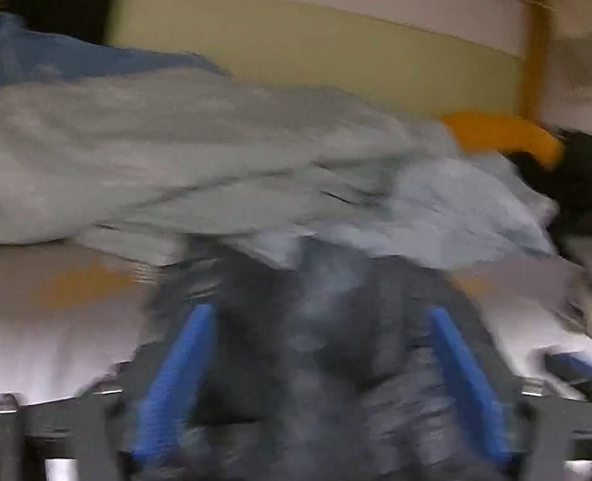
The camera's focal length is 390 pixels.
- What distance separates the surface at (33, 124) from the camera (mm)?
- 545 mm
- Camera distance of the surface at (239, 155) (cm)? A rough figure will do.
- 65 cm
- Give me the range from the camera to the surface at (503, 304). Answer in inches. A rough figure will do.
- 22 in
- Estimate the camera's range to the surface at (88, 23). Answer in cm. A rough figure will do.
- 79 cm
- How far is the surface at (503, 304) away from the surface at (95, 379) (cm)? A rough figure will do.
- 57 cm
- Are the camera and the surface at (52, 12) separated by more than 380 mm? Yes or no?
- yes
